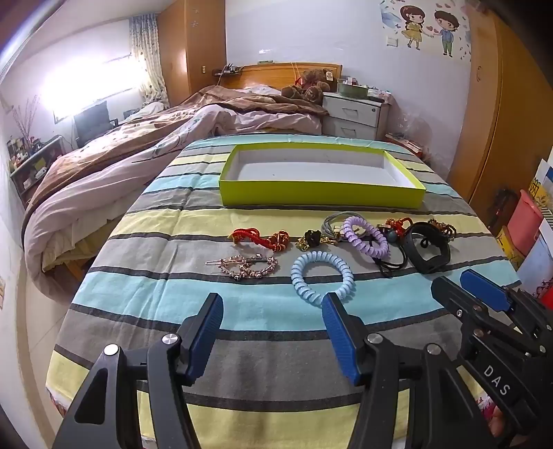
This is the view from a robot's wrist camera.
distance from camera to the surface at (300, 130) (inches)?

44.2 in

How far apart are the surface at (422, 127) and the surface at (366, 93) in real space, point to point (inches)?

23.0 in

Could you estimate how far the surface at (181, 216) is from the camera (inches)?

9.3 in

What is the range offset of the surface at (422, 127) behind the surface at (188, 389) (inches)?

41.6 in

